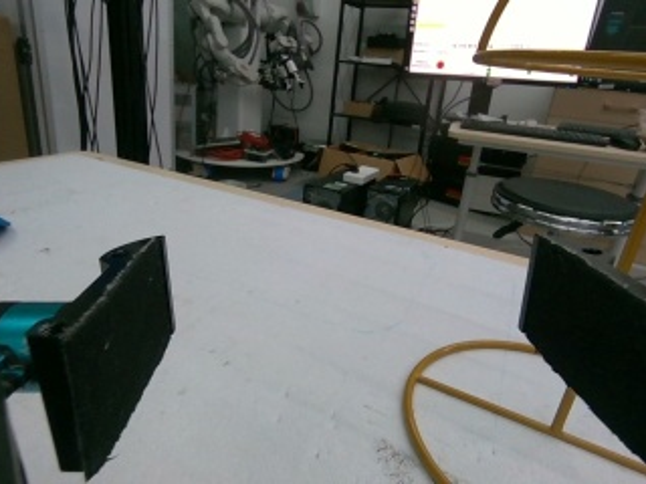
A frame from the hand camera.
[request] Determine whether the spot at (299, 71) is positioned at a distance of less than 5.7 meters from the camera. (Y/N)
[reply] Y.
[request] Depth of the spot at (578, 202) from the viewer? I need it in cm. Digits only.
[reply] 102.3
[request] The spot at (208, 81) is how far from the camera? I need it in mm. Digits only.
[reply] 3113
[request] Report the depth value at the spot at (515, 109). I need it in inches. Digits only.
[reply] 106.9
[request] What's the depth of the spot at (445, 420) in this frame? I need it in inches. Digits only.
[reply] 9.2
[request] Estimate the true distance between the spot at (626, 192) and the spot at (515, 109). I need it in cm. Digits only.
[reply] 118.9
